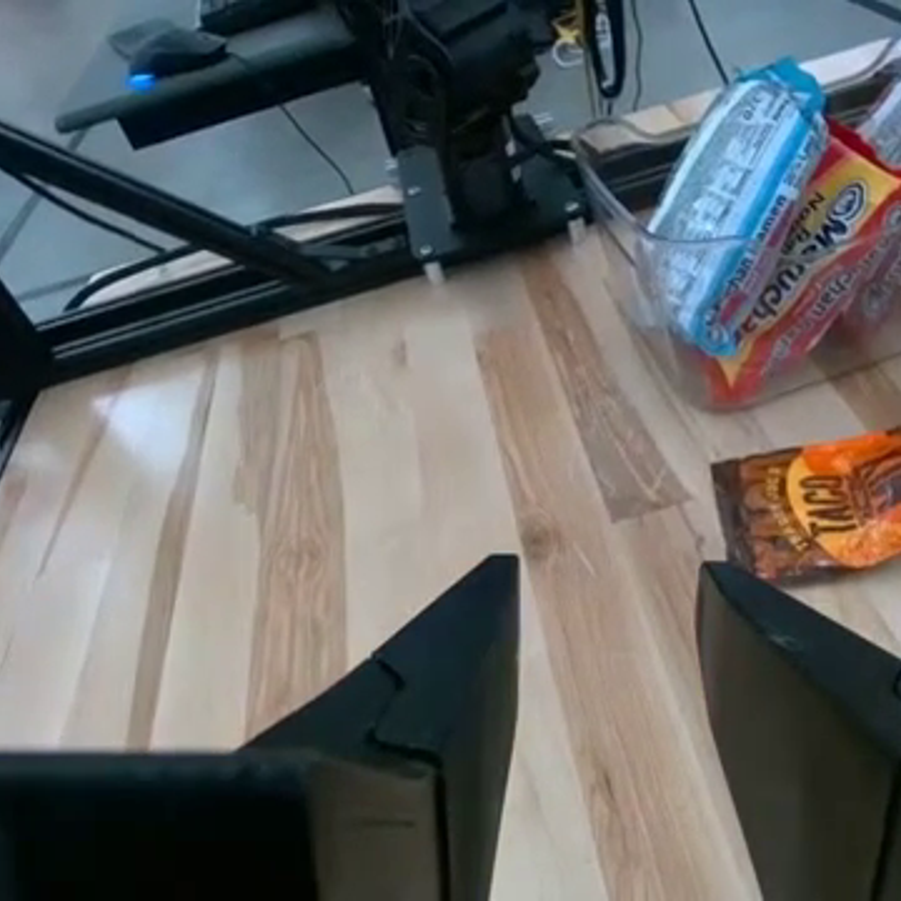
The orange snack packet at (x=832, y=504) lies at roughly 36cm from the camera.
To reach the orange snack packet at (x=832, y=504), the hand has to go right.
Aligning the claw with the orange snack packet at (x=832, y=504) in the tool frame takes 12cm right and 9cm down.
